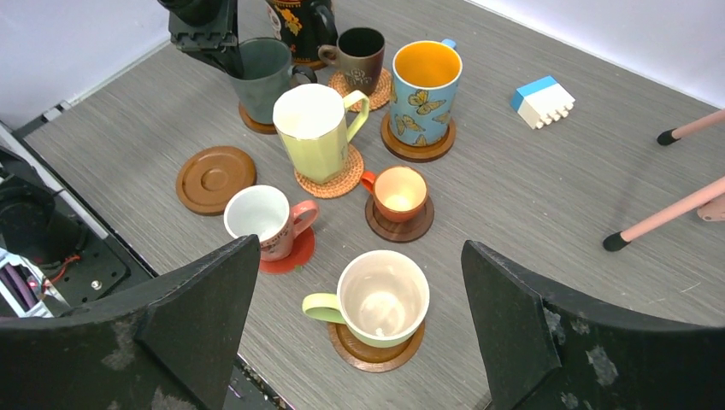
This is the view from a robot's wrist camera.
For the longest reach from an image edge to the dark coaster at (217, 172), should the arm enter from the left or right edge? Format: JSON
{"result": "right"}

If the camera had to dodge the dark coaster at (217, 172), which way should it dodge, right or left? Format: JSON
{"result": "right"}

